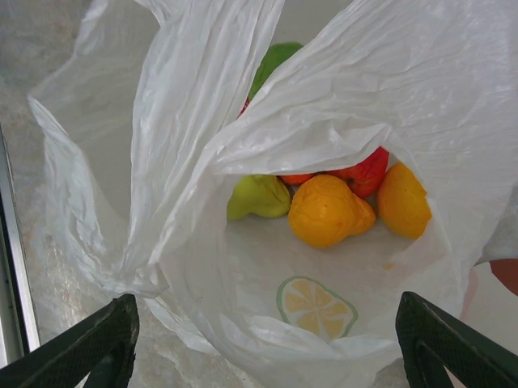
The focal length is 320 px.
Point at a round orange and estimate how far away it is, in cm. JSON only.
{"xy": [403, 202], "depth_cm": 28.0}
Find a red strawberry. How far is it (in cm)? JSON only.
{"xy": [368, 172], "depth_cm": 29.3}
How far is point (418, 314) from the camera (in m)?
0.081
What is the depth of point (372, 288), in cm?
30.5
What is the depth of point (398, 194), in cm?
28.4
